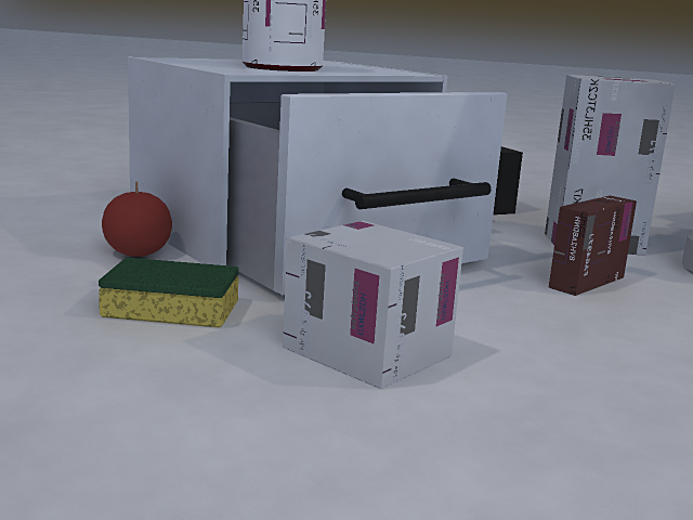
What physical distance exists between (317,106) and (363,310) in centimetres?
18.1

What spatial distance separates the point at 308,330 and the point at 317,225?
12.5cm

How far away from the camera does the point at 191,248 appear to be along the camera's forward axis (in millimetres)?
717

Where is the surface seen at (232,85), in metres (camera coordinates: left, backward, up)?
(0.121, -0.852, 0.185)

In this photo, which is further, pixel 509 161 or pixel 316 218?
pixel 509 161

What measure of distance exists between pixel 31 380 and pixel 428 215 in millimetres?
353

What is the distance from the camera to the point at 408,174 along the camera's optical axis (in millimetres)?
663

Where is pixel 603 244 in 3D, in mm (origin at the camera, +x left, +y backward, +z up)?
(-218, -695, 13)

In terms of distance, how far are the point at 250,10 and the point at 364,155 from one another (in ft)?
0.612

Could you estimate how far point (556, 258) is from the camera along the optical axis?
0.689m

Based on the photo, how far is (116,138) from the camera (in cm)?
133.6

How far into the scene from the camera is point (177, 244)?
74.0 cm

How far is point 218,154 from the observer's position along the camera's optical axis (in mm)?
655

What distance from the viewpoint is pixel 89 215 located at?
2.756 ft

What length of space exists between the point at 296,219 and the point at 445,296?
0.145m

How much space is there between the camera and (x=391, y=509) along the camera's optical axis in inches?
14.48

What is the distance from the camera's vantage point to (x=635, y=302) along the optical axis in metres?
0.676

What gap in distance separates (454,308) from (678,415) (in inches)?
5.74

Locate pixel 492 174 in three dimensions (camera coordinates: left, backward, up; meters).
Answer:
(-0.129, -0.723, 0.075)
